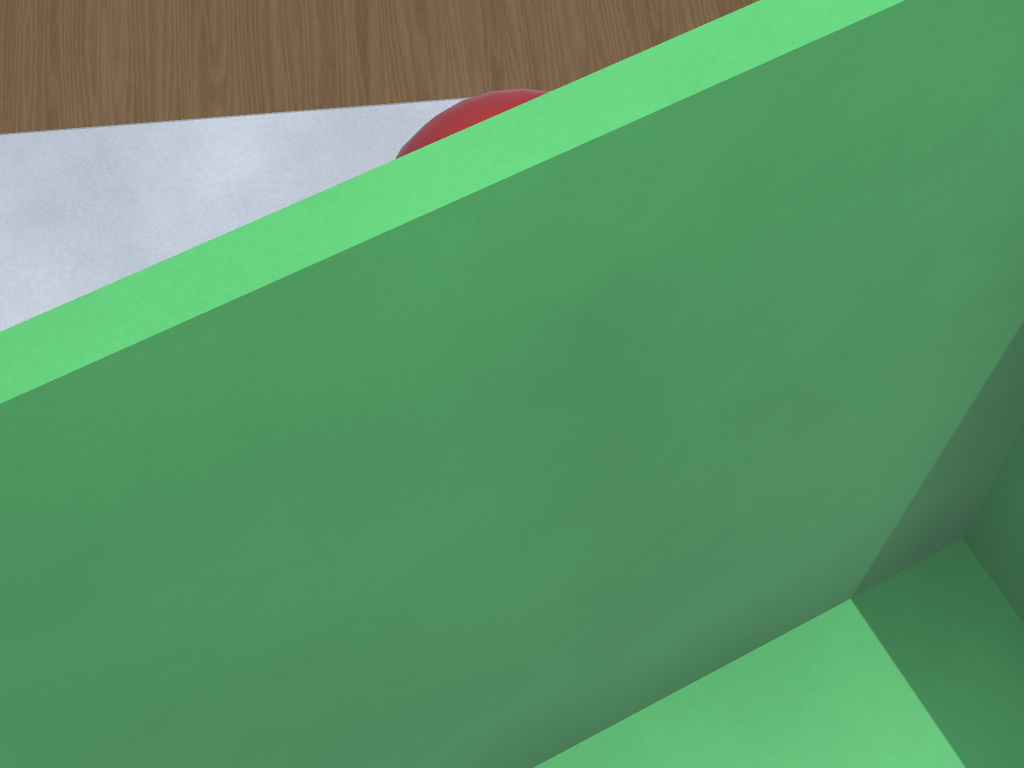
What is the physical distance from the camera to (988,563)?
1.362 ft

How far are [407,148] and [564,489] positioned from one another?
15.3cm

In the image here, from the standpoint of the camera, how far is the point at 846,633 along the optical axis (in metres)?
0.41

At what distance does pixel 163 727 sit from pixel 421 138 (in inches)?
6.82

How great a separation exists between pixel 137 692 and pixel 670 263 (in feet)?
0.31

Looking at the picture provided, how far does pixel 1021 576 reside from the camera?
0.40 m

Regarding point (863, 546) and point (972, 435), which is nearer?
point (972, 435)

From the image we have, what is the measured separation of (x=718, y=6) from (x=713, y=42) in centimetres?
119.8

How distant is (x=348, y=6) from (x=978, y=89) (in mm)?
1171

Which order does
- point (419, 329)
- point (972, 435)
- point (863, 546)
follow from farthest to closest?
point (863, 546)
point (972, 435)
point (419, 329)

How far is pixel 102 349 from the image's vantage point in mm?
193

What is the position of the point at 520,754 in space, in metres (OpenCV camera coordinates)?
(0.002, 0.075, 0.383)

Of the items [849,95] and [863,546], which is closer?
[849,95]

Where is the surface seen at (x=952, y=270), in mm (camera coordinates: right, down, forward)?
(67, -17, 290)

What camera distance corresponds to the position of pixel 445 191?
0.667ft

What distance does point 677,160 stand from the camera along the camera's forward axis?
8.65 inches

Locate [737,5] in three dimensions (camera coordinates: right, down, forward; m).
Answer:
(0.164, -0.275, 1.381)

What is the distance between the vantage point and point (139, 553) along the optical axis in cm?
23.1

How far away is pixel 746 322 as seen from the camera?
0.27m

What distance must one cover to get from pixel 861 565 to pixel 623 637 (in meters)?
0.07

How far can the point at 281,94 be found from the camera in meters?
1.34

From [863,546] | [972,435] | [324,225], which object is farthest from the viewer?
[863,546]

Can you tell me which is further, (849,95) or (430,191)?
(849,95)
